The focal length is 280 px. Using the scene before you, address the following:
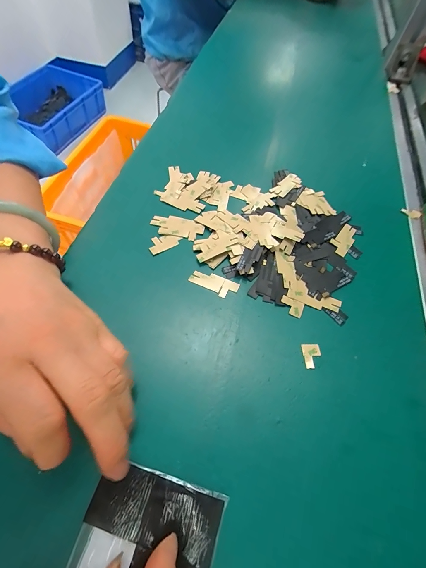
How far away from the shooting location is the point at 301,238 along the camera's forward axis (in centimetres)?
24.7

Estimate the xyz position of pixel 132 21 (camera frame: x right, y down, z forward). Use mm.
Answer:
(-510, -1668, 1760)

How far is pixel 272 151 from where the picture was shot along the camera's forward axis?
1.078m

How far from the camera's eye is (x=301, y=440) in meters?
0.439

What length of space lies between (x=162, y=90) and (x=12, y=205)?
101.7 centimetres

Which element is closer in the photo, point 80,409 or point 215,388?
point 80,409

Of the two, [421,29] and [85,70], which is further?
[85,70]

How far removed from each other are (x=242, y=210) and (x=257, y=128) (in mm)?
906

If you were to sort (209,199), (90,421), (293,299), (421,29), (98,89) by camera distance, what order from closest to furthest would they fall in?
(90,421) → (293,299) → (209,199) → (421,29) → (98,89)

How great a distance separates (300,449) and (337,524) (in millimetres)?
97

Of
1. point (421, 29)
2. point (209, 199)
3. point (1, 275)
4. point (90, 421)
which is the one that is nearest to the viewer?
point (90, 421)

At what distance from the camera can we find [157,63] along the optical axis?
0.869 m

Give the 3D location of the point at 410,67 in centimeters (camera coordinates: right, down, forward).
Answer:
(31.4, -34.5, 44.1)

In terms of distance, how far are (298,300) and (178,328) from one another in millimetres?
271

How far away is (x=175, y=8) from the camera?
2.484 ft

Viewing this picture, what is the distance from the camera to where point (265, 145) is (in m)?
1.068

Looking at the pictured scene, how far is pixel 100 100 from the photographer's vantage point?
1563mm

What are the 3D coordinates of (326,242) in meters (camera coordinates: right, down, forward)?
(0.105, -0.039, 0.258)

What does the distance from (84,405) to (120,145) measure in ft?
3.382

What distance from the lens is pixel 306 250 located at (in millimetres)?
252

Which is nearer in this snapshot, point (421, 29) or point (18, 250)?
point (18, 250)

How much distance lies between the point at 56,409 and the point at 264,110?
3.425 ft

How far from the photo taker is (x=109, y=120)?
90.3cm
